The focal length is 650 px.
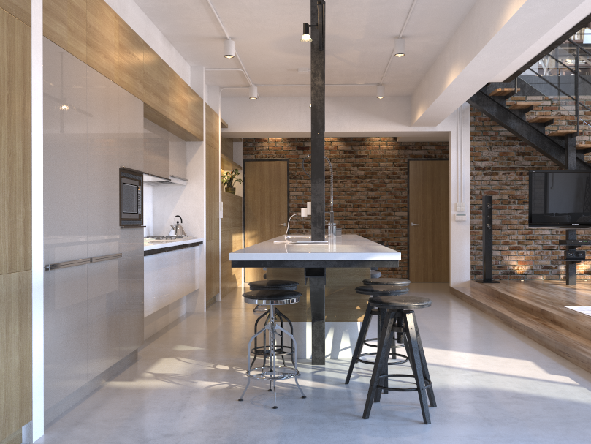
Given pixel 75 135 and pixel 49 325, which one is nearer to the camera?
pixel 49 325

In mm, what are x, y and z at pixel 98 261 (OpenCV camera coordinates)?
(-1222, 245, 4063)

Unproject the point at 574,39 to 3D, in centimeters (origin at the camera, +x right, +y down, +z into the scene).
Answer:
(407, -267, 936)

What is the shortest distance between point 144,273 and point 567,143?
5975 millimetres

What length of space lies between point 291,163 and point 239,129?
190cm

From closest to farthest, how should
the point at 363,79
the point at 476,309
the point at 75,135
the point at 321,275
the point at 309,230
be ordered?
1. the point at 321,275
2. the point at 75,135
3. the point at 476,309
4. the point at 363,79
5. the point at 309,230

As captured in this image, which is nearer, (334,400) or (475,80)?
(334,400)

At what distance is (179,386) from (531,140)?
6.50 m

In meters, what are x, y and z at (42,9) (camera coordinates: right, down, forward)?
(-1.26, -1.06, 3.26)

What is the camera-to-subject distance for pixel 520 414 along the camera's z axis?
3.52 meters

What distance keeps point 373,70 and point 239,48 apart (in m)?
1.81

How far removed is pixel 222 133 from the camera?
378 inches

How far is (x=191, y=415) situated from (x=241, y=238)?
7.48 metres

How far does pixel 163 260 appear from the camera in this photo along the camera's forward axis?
19.3ft

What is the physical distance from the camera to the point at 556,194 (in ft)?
27.4

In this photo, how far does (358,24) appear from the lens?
5.95 metres

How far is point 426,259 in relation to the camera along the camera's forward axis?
11092 mm

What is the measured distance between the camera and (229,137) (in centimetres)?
1060

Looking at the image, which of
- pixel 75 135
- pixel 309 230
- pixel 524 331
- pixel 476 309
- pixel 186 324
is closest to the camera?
pixel 75 135

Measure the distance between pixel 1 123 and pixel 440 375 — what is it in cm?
313

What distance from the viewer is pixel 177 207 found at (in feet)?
24.9

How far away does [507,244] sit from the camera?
30.5 feet

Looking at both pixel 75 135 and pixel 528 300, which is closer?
pixel 75 135
